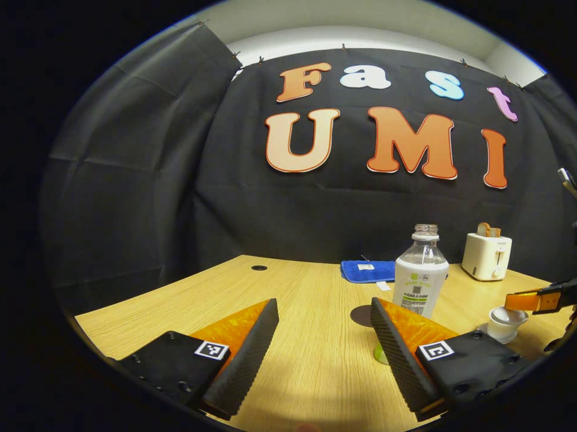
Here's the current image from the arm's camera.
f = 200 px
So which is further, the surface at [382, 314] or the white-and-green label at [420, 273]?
the white-and-green label at [420, 273]

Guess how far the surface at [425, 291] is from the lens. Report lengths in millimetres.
approximately 132 millimetres

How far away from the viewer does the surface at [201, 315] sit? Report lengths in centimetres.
approximately 28.5 centimetres

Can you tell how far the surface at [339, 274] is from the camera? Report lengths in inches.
approximately 21.8 inches

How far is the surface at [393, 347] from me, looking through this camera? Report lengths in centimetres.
approximately 6.9 centimetres

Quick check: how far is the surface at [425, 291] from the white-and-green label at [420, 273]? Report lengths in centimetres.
approximately 2.3 centimetres

